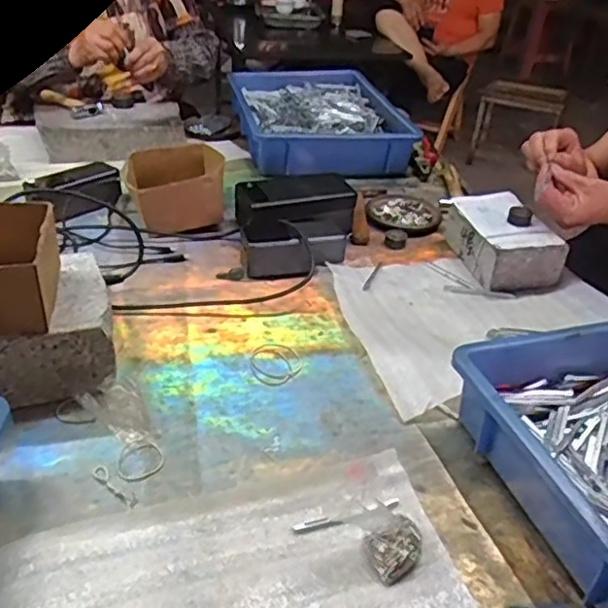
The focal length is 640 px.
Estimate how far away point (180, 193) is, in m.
0.85
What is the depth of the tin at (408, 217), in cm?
98.8
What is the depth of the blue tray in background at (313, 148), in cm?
123.7
